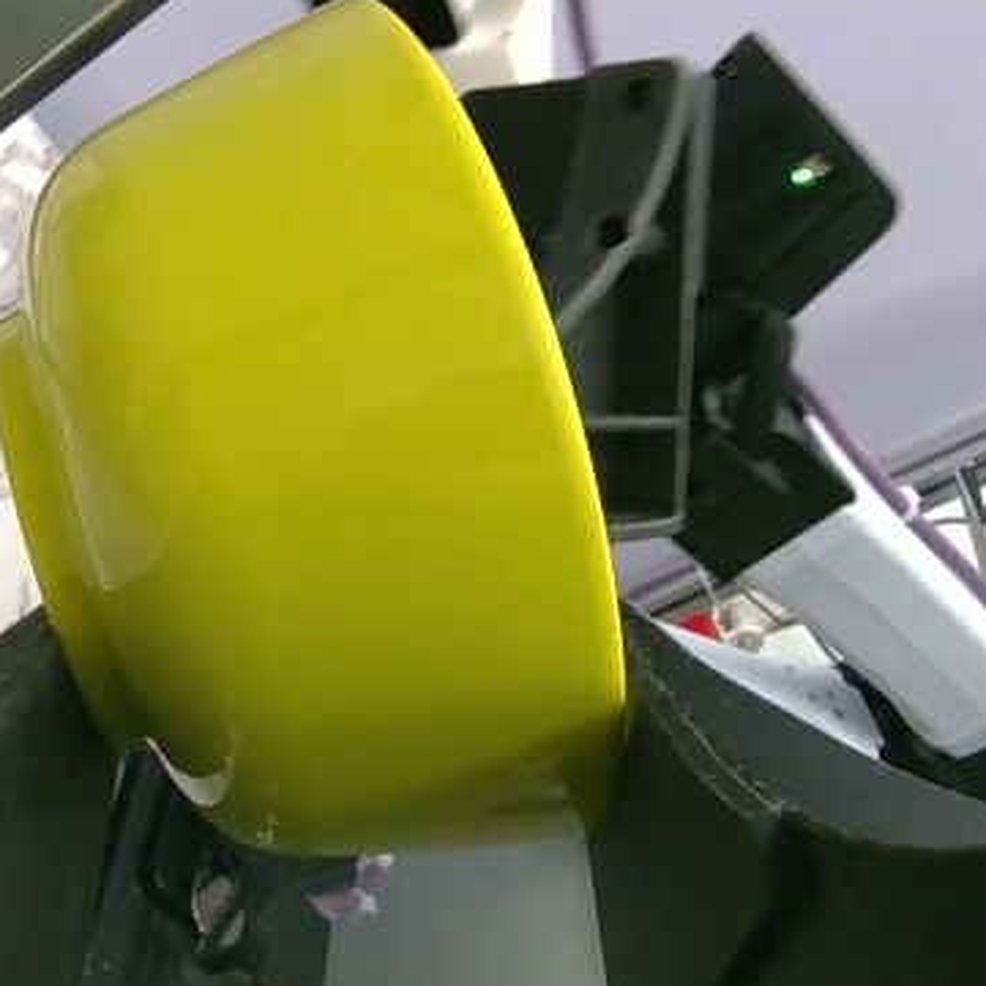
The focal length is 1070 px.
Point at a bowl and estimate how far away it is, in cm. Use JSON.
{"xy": [304, 424], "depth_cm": 9.3}
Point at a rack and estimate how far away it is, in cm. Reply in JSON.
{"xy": [4, 69], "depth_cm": 18.3}
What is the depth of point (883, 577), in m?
0.40
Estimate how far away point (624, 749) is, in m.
0.11
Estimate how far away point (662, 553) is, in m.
0.79
